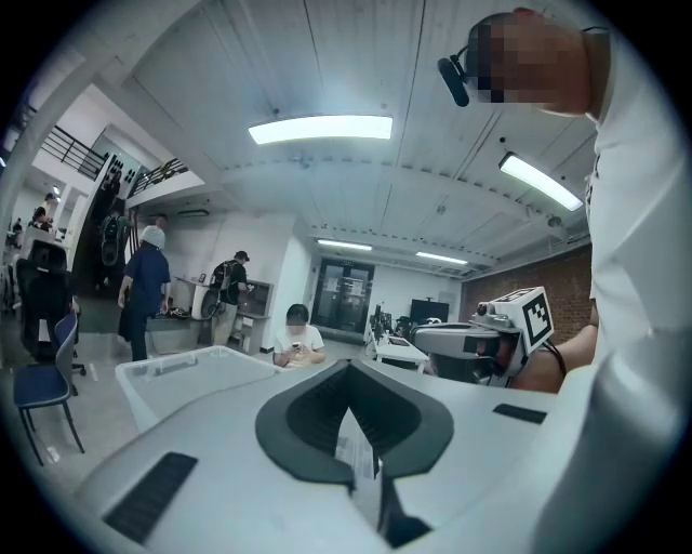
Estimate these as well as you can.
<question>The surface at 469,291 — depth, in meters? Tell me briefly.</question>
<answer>The surface at 469,291 sits about 4.03 m away.</answer>
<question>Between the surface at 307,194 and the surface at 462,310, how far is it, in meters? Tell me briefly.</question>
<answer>Estimated: 4.94 m.</answer>
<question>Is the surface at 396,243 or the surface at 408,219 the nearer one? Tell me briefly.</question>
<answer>The surface at 408,219, by the look of it.</answer>
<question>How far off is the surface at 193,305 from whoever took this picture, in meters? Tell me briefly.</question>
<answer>Approximately 2.54 m.</answer>
